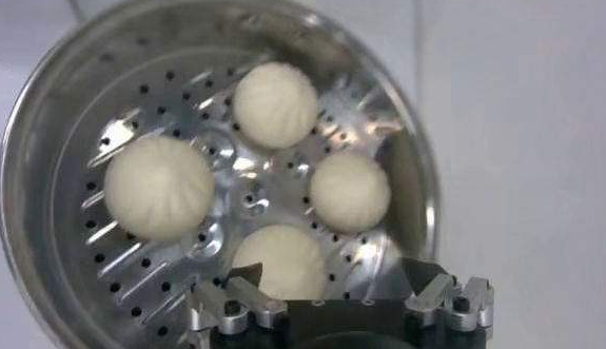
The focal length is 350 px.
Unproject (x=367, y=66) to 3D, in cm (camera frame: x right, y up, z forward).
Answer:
(5.8, 9.7, 31.4)

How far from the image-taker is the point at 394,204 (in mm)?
319

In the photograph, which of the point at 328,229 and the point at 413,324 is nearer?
the point at 413,324

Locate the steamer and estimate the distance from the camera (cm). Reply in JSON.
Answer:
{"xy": [41, 199], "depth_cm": 22.3}

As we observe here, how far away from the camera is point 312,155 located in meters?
0.335

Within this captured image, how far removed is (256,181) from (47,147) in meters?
0.149

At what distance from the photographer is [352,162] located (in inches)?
12.28

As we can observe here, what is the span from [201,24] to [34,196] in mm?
178

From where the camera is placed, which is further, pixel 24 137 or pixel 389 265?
pixel 389 265

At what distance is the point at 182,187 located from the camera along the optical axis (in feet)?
0.794

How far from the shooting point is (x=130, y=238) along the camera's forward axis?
260mm

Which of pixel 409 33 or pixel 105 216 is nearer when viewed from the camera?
pixel 105 216

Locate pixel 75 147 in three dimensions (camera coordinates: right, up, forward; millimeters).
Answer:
(-165, 20, 258)

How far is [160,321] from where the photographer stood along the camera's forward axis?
25.0 cm

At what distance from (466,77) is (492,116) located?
92 mm

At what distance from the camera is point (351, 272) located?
0.315 metres

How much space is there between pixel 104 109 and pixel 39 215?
0.096 m

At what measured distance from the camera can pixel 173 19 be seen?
0.897ft
